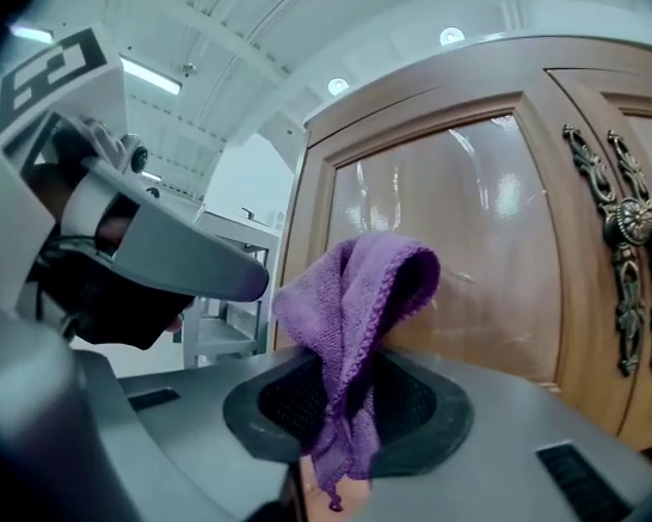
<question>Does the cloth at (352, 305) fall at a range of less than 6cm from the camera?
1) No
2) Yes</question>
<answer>1)</answer>
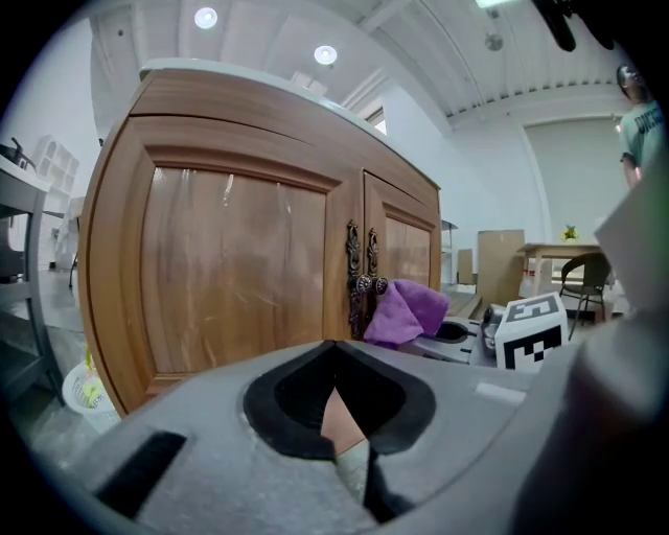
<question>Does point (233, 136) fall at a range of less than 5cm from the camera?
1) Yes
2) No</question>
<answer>2)</answer>
